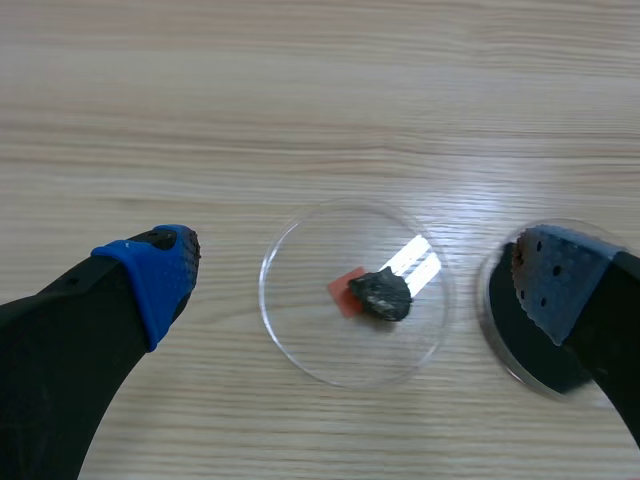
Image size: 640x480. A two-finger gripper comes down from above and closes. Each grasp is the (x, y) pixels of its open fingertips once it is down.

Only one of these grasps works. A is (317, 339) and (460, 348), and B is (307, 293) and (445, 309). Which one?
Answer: B

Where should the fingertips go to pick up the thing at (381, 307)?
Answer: [[333, 265], [426, 329]]

